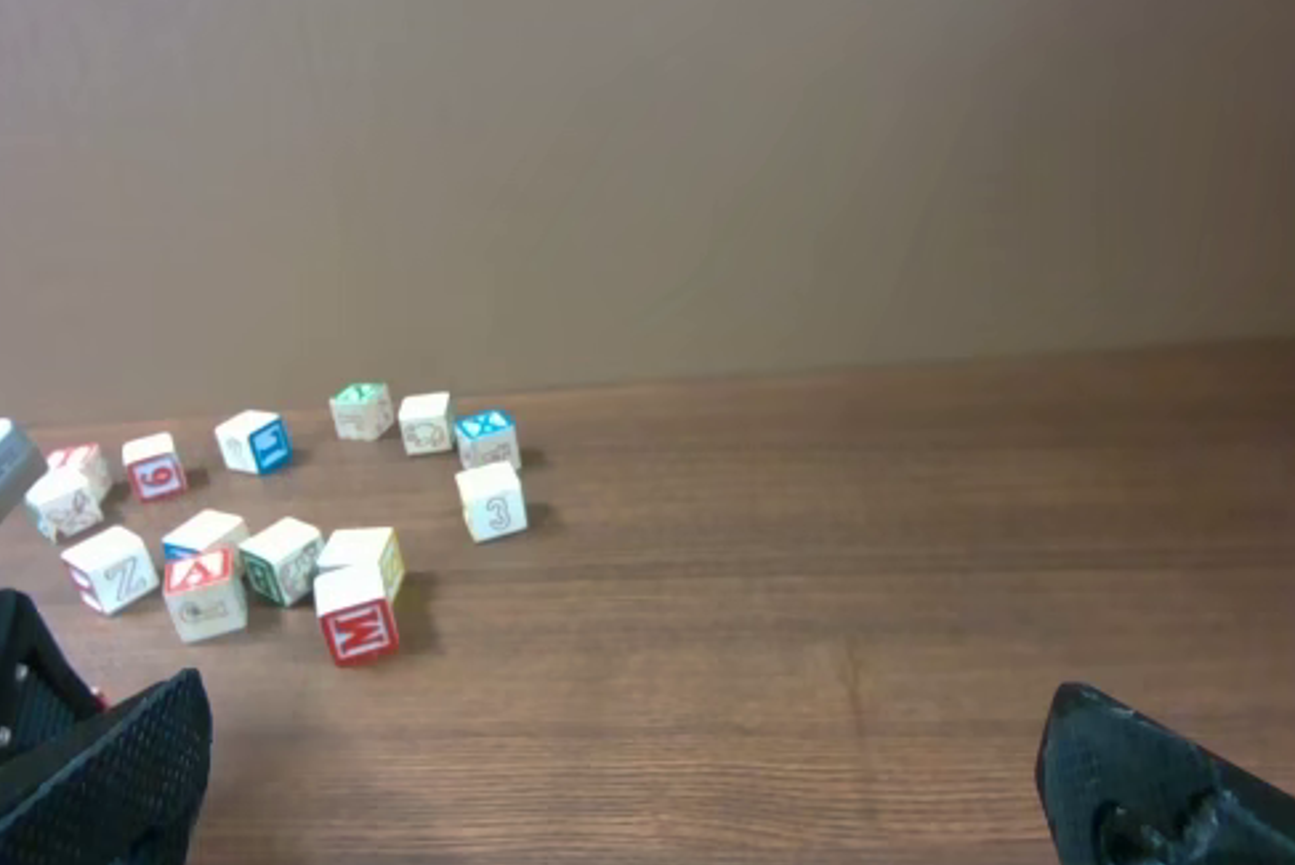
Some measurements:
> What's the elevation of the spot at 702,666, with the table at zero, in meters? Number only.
0.000
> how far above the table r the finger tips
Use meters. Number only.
0.185
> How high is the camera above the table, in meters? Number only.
0.257
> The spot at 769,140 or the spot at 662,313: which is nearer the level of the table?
spot at 662,313
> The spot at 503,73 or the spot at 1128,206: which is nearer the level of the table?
spot at 1128,206
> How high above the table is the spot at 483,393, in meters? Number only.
0.000
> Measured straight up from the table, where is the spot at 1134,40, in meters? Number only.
0.205
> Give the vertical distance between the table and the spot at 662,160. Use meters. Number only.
0.157
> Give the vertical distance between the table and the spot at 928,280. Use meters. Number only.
0.060
